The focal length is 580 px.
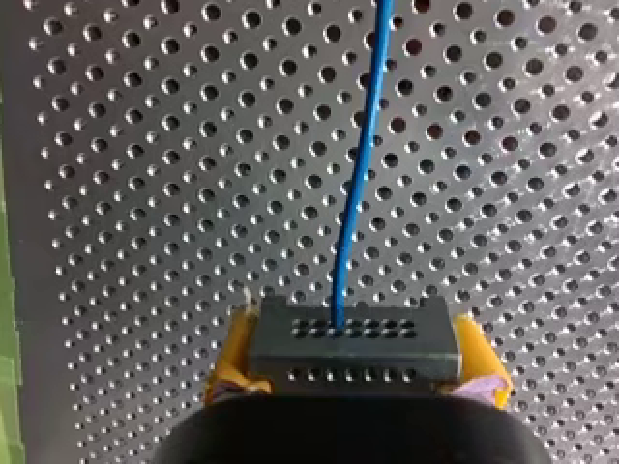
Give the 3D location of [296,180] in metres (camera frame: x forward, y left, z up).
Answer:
(0.329, 0.007, 0.029)

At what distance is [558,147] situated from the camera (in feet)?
0.99

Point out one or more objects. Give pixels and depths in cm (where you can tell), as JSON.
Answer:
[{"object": "blue cable", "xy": [360, 153]}, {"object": "grey connector", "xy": [354, 335]}, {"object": "bench", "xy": [610, 194], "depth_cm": 31.5}]

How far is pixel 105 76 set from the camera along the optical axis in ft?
1.03

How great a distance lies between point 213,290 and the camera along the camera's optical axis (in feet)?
1.23

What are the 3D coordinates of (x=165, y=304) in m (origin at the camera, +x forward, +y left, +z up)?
(0.384, 0.093, -0.047)

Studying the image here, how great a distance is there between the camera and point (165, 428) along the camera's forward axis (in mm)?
440

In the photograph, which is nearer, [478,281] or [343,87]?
[343,87]

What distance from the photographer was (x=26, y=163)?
34.7 cm

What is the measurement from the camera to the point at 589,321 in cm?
35.1

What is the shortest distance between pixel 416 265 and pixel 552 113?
114 millimetres

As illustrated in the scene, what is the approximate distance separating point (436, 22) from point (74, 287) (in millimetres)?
275

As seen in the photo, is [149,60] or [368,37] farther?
[149,60]

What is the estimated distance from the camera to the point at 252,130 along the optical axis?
31.9 cm

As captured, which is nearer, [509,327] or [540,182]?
[540,182]

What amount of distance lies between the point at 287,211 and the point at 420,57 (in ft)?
0.37

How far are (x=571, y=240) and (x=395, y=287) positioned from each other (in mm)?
106

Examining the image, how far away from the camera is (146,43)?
304 mm
